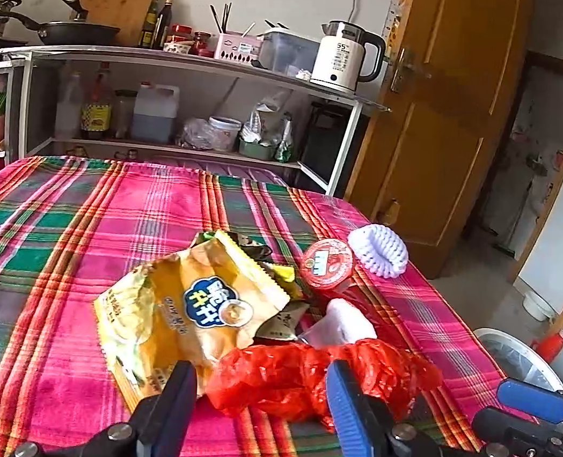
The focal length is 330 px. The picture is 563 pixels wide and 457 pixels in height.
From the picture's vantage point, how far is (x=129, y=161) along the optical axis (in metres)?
1.147

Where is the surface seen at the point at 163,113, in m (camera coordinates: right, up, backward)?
(-0.407, 0.421, -1.078)

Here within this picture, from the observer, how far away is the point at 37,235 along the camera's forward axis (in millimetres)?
248

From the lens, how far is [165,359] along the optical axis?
0.164 meters

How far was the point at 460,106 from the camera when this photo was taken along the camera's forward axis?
1209mm

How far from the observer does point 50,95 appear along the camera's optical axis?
0.871m

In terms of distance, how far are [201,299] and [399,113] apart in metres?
1.160

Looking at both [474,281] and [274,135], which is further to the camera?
[474,281]

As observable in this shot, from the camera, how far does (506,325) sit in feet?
5.018

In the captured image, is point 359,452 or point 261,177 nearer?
point 359,452

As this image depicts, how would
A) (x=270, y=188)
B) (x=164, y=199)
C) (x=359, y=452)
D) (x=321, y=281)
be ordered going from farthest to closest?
(x=270, y=188), (x=164, y=199), (x=321, y=281), (x=359, y=452)

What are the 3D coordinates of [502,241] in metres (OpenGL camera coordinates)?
(2.446, -0.035, -3.078)

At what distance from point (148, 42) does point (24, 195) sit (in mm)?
991

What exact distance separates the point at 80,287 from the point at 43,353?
0.231 feet

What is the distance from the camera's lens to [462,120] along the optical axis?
1252 millimetres

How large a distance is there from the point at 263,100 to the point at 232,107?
0.265 meters

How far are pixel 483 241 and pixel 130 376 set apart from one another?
3496 millimetres

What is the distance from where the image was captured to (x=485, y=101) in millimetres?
1244

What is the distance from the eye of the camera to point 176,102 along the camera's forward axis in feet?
3.537

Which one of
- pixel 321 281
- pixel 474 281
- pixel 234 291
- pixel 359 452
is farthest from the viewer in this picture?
pixel 474 281

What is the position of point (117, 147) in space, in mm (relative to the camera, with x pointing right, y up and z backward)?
(-600, 322, -1102)

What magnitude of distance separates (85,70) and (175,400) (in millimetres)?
1233

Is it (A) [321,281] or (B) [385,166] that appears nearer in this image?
(A) [321,281]
